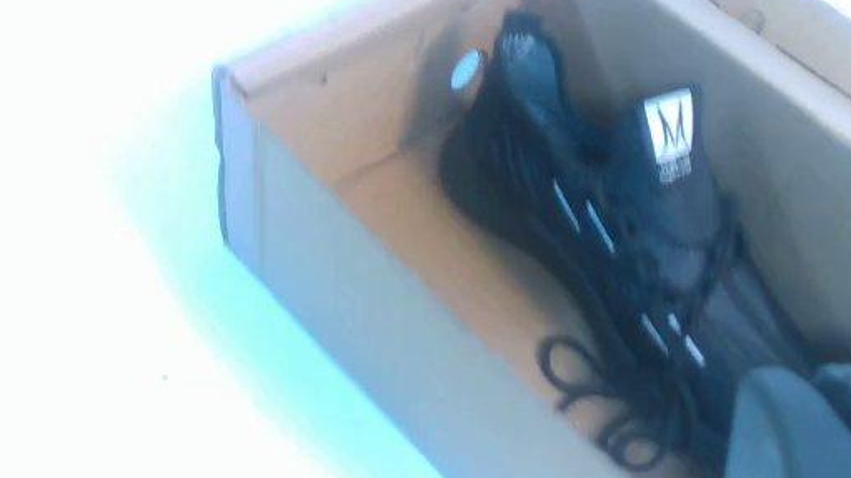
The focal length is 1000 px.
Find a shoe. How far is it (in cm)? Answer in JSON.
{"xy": [618, 209], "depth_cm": 48.0}
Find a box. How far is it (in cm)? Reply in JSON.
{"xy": [836, 142], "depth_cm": 47.8}
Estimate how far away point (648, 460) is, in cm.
48.2
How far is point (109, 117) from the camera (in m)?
0.58
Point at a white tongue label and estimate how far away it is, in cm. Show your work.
Pixel: (670, 112)
Edges: (667, 93), (681, 177)
Apparent span = sqrt((681 - 667)**2 + (177 - 93)**2) = 85 px
Actual span ~ 4.0 cm
Distance = focal length * actual span / apparent span = 1000 * 4.0 / 85 = 47.1 cm
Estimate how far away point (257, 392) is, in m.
0.48
